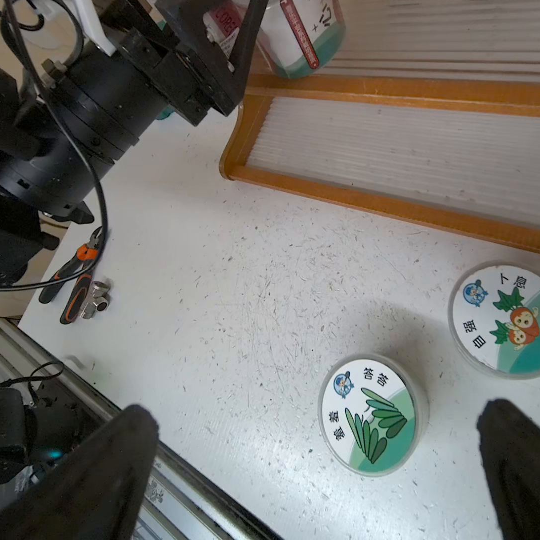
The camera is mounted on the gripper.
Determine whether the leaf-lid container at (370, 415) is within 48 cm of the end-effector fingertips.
Yes
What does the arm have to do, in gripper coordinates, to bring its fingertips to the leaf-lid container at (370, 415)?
4.6 cm to the right, 15.1 cm down, 11.5 cm forward
